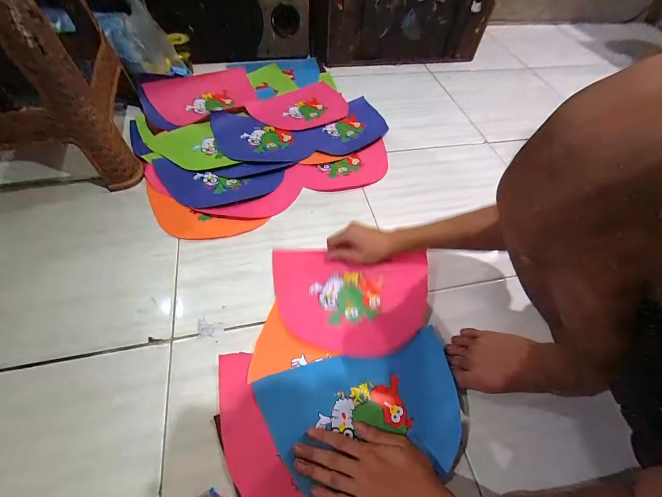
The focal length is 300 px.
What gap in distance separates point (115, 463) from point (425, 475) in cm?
39.0

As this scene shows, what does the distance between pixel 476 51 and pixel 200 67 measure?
1.02 m

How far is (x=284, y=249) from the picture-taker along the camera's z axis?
59.8 cm

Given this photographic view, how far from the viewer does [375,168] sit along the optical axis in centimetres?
74.9

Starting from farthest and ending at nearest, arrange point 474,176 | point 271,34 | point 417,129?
point 271,34, point 417,129, point 474,176

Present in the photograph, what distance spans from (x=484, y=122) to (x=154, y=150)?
3.045 ft

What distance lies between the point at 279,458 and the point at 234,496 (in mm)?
66

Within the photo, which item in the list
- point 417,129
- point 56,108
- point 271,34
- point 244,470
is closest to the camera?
point 244,470

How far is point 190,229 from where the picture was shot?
61.2 cm

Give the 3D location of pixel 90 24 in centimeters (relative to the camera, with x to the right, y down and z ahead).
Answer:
(-54.2, -50.5, 68.4)

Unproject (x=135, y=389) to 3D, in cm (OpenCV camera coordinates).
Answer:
(-28.0, 20.2, 43.7)

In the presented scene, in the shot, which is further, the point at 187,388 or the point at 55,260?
the point at 55,260

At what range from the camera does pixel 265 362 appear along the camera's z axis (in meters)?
0.47

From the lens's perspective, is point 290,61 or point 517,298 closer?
point 517,298

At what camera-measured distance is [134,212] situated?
62.7cm

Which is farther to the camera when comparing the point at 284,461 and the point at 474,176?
the point at 474,176

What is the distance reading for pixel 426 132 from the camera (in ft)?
2.78

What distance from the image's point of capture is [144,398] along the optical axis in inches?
17.01

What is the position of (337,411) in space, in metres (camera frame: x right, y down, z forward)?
(0.010, 0.235, 0.439)

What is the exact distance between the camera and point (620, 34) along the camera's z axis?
129.5cm

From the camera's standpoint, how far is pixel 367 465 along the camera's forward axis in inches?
15.40

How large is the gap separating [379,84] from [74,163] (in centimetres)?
88.7

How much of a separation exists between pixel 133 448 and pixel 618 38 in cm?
207.0
